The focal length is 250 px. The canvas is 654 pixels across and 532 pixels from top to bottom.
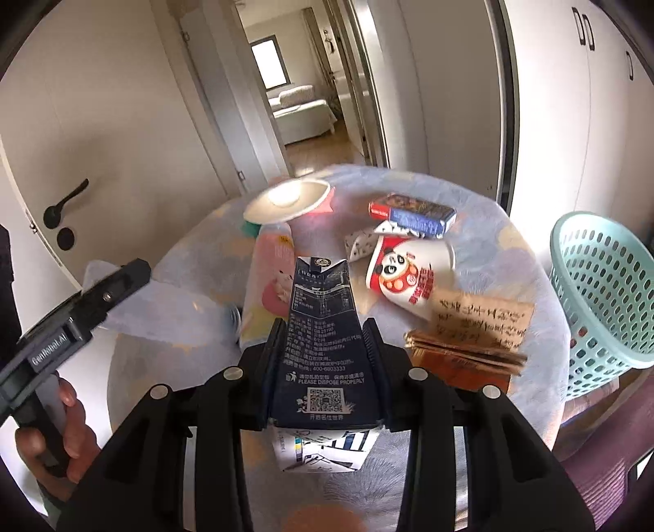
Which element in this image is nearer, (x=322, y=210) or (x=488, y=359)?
(x=488, y=359)

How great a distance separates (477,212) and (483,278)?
109 mm

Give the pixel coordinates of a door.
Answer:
(82,164)

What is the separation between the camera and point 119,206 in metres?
0.52

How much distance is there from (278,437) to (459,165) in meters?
0.89

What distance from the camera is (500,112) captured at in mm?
383

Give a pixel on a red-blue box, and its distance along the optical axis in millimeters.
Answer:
(413, 215), 254 millimeters

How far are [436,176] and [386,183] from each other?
2.481 feet

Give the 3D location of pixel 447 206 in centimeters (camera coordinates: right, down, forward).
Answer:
(14.4, -7.1, 27.3)

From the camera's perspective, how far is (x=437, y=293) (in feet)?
0.58

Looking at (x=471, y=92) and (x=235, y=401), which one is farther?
(x=471, y=92)

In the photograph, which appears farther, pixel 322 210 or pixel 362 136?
pixel 362 136

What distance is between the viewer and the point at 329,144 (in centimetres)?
302.8

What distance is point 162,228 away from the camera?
70.4cm

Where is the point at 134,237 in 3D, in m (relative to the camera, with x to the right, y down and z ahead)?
(-0.566, -0.085, 0.579)

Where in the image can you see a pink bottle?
[270,282]

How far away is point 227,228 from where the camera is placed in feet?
1.28

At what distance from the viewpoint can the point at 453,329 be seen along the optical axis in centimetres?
16.8

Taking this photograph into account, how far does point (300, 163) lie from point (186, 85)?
2004mm

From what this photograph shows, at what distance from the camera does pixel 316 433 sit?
7.3 centimetres

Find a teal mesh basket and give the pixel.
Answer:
(601, 295)

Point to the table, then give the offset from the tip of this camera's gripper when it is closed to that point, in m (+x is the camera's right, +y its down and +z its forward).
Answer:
(482, 205), offset (0.205, -0.117, 0.152)

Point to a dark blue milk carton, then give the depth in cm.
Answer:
[323, 352], 10.1 cm
